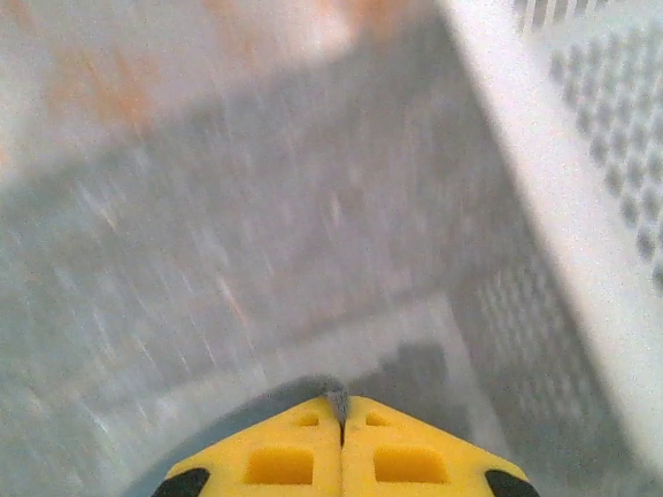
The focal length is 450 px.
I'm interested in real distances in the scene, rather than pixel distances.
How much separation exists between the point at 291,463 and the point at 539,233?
172 millimetres

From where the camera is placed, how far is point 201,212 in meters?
0.24

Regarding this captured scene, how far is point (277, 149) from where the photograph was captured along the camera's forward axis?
0.24 meters

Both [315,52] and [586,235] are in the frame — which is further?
[315,52]

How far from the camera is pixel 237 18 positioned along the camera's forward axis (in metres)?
0.21

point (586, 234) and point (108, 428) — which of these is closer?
point (586, 234)

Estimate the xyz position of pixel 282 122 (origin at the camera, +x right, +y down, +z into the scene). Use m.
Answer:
(-0.026, -0.068, 0.242)

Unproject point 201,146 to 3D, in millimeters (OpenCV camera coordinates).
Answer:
(-71, -56, 247)

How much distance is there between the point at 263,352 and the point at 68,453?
106mm

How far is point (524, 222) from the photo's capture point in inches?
8.13

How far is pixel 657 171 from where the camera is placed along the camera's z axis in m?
0.20

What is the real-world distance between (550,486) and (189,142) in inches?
9.41

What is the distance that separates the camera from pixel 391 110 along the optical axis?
23.3 cm

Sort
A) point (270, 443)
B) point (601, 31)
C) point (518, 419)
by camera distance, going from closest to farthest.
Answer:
point (270, 443) → point (518, 419) → point (601, 31)

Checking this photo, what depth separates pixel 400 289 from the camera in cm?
20.9

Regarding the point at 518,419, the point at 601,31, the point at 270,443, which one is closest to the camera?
the point at 270,443

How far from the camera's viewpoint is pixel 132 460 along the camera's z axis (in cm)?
21.0

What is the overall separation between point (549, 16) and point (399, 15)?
2.98 inches

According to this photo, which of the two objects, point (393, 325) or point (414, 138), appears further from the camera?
point (414, 138)

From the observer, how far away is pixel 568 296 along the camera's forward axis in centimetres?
19.5

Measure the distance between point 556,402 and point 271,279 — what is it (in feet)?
0.46

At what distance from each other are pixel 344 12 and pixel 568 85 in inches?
4.59

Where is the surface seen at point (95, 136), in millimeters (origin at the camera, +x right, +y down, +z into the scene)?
(-131, -63, 253)
